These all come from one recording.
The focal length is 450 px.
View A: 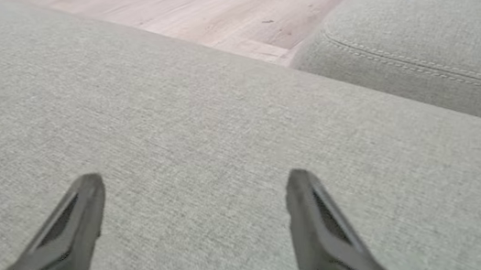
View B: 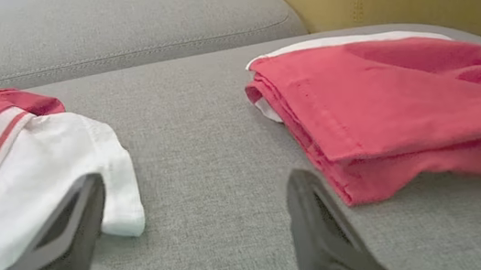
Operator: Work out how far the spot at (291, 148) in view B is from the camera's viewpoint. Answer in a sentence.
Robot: The camera sees the spot at (291, 148) in view B at a depth of 28.4 centimeters.
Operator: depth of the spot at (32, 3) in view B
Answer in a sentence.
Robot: Along the camera's viewing axis, the spot at (32, 3) in view B is 72.0 centimeters out.
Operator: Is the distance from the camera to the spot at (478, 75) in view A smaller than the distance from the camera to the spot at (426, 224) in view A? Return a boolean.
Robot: False
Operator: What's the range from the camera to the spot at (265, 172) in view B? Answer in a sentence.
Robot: The camera is separated from the spot at (265, 172) in view B by 26.5 centimeters.
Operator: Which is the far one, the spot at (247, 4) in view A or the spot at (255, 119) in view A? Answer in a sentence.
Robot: For the spot at (247, 4) in view A versus the spot at (255, 119) in view A, the deeper object is the spot at (247, 4) in view A.
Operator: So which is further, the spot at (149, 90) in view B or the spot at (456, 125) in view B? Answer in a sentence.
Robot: Of the two, the spot at (149, 90) in view B and the spot at (456, 125) in view B, the farther is the spot at (149, 90) in view B.
